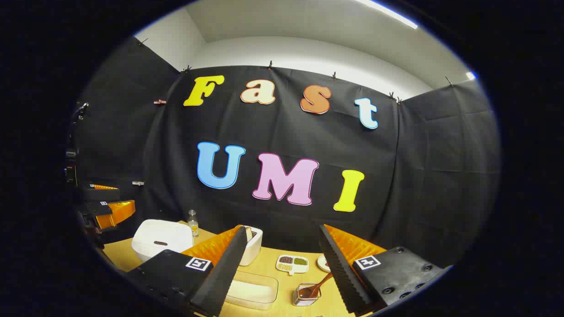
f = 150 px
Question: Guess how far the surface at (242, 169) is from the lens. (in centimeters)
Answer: In camera coordinates, the surface at (242, 169) has a depth of 83.1 cm.

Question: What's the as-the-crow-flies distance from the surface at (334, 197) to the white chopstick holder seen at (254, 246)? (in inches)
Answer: Going straight from the surface at (334, 197) to the white chopstick holder seen at (254, 246) covers 22.0 in.

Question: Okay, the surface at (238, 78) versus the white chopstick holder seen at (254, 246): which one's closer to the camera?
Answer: Of the two, the surface at (238, 78) and the white chopstick holder seen at (254, 246), the one nearest the camera is the white chopstick holder seen at (254, 246).

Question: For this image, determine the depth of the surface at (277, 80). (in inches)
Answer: The z-distance from the camera to the surface at (277, 80) is 35.1 in.

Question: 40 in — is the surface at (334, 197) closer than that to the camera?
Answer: yes

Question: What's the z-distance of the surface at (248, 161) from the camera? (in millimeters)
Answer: In camera coordinates, the surface at (248, 161) has a depth of 836 mm.

